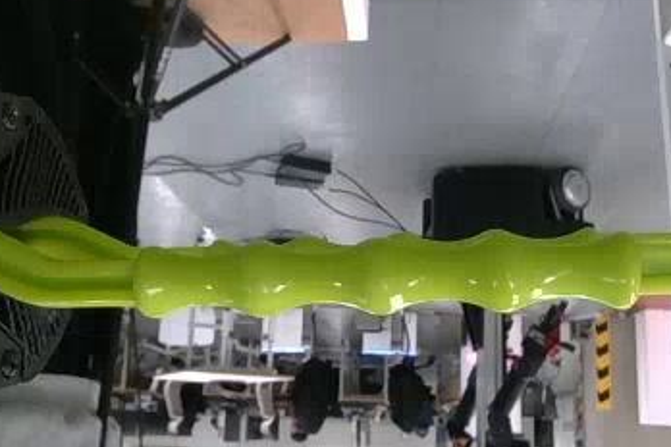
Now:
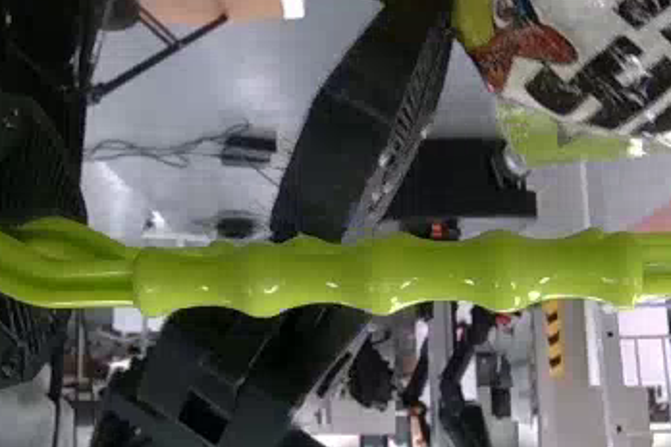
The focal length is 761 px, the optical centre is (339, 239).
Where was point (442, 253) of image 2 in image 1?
moved
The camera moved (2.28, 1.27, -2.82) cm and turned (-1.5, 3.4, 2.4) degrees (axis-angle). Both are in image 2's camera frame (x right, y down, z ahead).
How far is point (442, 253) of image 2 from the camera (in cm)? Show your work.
Match in image 1: it moved, so can't triangulate
Depth ≈ 13.2 cm
